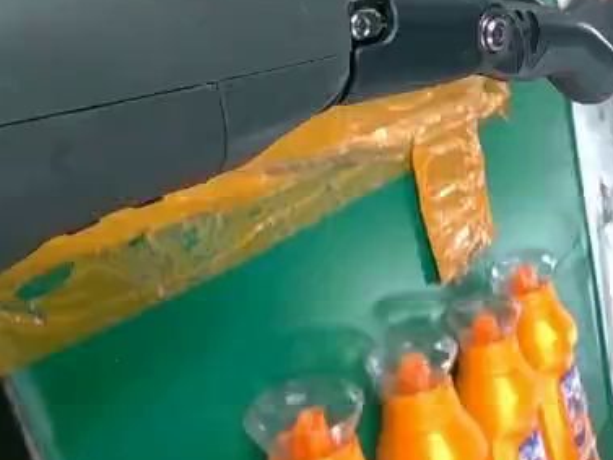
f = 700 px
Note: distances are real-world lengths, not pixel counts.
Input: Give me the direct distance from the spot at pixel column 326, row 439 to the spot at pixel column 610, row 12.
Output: 31.8 inches
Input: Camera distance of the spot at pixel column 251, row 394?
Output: 15.5 inches
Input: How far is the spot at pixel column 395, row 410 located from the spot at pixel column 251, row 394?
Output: 4.3 inches
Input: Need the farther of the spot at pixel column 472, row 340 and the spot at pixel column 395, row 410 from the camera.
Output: The spot at pixel column 472, row 340
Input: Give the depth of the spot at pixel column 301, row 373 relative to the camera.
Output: 16.9 inches
